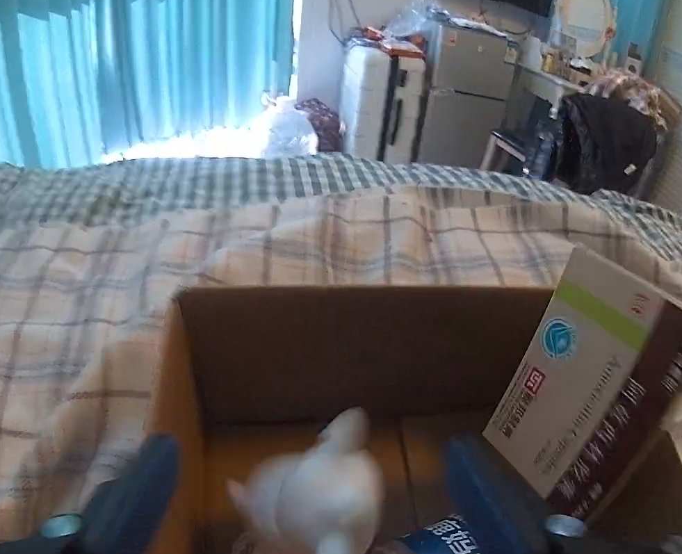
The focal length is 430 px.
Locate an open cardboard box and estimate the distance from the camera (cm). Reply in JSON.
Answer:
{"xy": [300, 339], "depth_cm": 19.7}

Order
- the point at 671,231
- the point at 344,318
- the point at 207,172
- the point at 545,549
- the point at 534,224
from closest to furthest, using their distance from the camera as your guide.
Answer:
the point at 545,549 < the point at 344,318 < the point at 534,224 < the point at 207,172 < the point at 671,231

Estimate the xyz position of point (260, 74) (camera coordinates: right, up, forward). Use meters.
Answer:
(-0.393, 1.055, 2.005)

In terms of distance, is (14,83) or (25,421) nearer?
(25,421)

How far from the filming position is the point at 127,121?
1897 millimetres

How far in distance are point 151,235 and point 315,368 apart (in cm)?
23.2

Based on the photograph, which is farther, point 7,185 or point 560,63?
point 560,63

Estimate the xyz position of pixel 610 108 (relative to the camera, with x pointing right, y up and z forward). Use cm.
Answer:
(87.8, 57.1, 111.6)

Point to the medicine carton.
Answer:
[585, 388]

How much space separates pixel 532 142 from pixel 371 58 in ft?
2.37

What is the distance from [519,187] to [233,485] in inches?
18.65

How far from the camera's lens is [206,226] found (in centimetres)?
36.6

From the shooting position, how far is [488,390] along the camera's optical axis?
0.25m

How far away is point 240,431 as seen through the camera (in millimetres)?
234

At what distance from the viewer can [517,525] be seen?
7.0 cm

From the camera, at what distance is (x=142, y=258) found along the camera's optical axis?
1.092 ft

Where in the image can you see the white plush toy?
(321, 499)

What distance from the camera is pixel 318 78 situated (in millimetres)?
1980

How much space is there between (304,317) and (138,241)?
23.9 centimetres

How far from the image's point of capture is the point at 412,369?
0.22 metres
